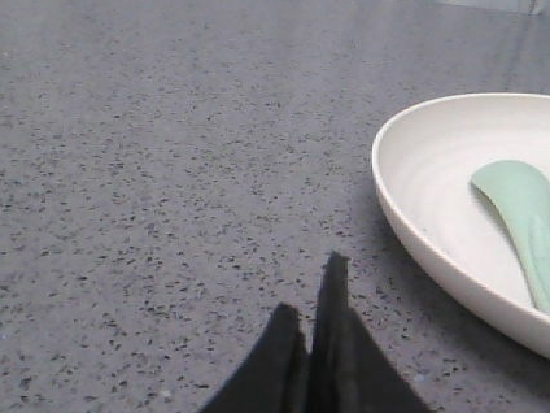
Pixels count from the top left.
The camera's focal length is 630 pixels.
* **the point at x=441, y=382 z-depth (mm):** 199
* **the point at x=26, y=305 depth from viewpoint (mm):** 216
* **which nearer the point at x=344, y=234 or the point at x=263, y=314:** point at x=263, y=314
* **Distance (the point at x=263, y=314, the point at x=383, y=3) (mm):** 543
